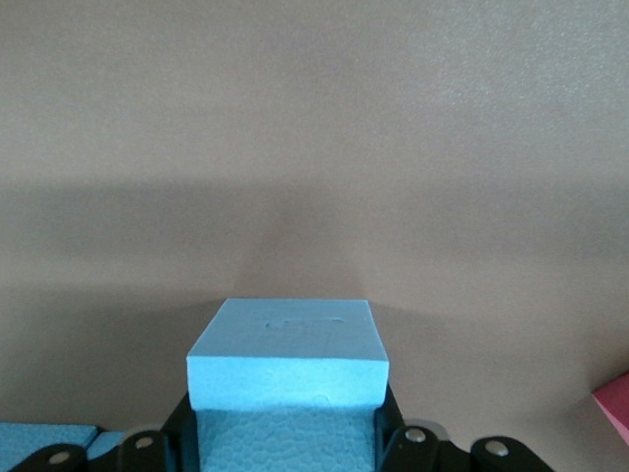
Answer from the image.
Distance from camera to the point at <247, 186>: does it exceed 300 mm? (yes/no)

No.

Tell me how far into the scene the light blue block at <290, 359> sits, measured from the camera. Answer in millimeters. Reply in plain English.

In camera coordinates, the light blue block at <290, 359> has a depth of 123 mm.

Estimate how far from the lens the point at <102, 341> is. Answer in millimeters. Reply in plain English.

From the viewpoint of this photo, the point at <102, 341> is 190 mm away.

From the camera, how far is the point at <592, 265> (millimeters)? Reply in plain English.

The estimated depth of the point at <592, 265> from the camera is 172 mm.

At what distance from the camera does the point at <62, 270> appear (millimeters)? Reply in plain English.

The point at <62, 270> is at a depth of 184 mm.

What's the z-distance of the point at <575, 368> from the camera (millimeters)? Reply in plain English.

The depth of the point at <575, 368> is 183 mm.

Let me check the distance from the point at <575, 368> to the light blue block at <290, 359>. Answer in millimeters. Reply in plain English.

Measured in 3D, the distance from the point at <575, 368> to the light blue block at <290, 359> is 135 mm.

